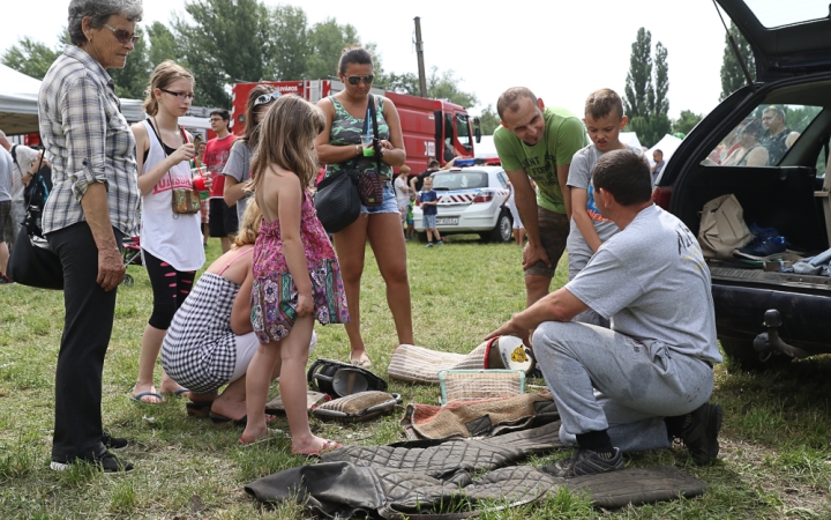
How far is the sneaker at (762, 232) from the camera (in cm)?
482.4
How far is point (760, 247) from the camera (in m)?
4.637
